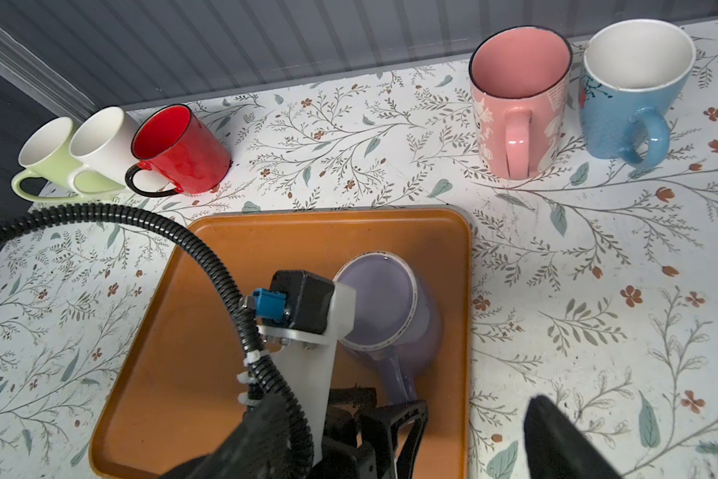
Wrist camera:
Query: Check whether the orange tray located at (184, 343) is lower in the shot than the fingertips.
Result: No.
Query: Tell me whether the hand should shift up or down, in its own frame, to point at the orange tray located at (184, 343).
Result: It's down in the gripper's frame.
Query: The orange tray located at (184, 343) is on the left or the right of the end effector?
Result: Left, judging by the image.
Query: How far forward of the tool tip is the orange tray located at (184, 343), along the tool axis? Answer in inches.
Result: Estimated 9.1 in.
